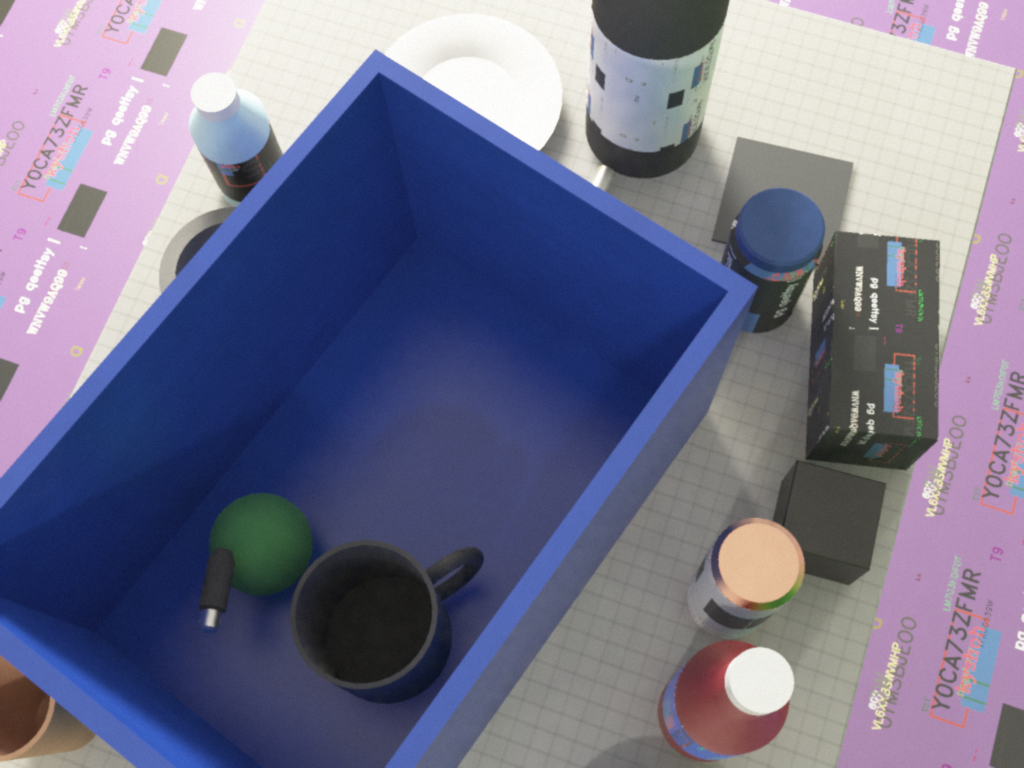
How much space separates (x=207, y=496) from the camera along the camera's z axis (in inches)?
33.29

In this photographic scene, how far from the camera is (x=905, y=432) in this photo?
77.1 cm

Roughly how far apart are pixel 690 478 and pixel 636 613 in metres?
0.101

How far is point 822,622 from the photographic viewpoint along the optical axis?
808mm

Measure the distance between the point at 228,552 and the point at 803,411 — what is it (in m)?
0.403

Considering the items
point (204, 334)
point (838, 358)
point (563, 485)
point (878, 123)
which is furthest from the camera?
point (878, 123)

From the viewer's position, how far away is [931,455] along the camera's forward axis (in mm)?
1489

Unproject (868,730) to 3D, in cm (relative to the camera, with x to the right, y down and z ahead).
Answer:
(40.6, 39.5, 138.7)

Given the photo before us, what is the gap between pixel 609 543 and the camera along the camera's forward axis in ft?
2.587

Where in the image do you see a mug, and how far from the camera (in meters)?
(378,618), 0.811 meters

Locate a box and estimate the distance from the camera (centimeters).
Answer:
[874, 351], 78.9 centimeters

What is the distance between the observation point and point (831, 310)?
80.3cm

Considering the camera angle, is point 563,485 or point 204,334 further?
point 563,485

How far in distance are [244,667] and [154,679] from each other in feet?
0.197

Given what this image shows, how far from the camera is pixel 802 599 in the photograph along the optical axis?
813 mm

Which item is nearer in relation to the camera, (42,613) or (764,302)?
(42,613)

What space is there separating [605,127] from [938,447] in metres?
0.812

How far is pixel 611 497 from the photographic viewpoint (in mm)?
632

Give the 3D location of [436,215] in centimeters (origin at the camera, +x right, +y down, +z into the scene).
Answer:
(-5.2, -11.6, 84.0)
